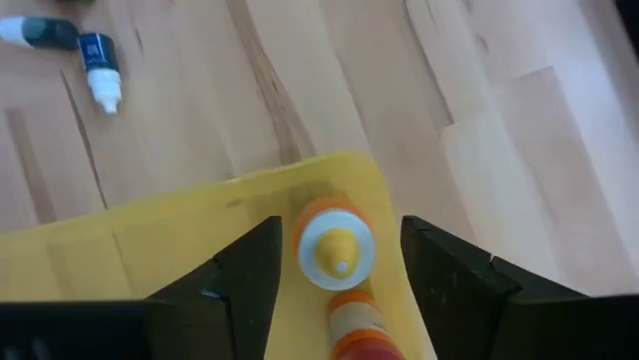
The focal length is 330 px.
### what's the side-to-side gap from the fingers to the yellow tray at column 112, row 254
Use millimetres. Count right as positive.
-143

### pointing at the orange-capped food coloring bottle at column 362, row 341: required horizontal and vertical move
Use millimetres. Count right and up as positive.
[+8, -55]

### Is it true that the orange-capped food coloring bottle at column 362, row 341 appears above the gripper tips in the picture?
No

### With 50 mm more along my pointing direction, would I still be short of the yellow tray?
Yes

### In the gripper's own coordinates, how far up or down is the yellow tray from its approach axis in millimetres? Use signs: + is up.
-64

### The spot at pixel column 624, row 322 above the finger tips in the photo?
No

